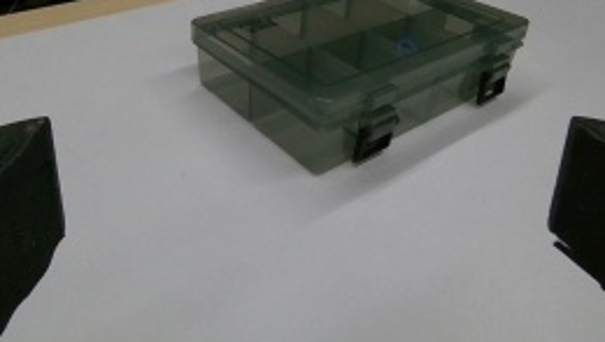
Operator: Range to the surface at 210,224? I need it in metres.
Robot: 0.251 metres
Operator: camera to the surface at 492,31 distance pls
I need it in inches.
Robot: 13.3 inches
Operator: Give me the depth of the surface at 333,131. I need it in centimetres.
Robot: 26.9 centimetres
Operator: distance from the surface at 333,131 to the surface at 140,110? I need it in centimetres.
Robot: 13.4 centimetres
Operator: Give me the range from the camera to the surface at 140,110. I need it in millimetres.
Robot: 323 millimetres
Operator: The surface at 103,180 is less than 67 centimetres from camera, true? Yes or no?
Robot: Yes
